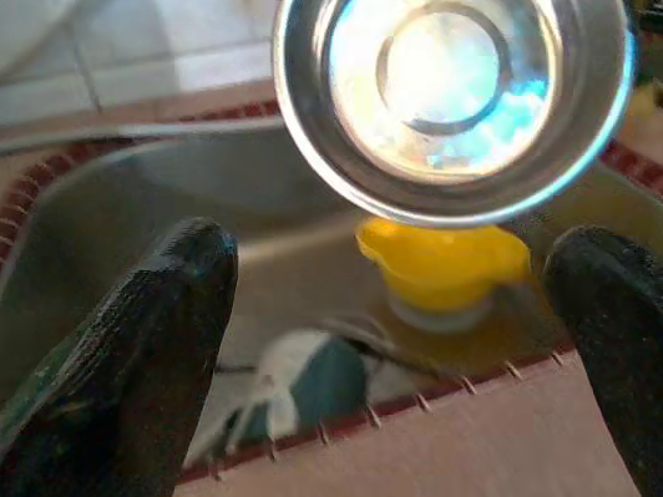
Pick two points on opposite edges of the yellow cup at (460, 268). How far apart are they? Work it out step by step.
Real size ≈ 12.5 cm
Edges: (374, 262), (530, 274)
Apparent size = √((530 - 374)² + (274 - 262)²) = 156 px
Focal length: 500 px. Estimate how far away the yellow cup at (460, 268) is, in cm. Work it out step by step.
Depth = focal length · real size / apparent size = 500 · 12.5 / 156 = 40.1 cm
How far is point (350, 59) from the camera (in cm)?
22.7
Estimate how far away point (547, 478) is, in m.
0.163
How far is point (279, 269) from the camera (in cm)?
49.3
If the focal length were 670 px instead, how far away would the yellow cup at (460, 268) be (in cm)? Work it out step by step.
Depth = focal length · real size / apparent size = 670 · 12.5 / 156 = 53.7 cm
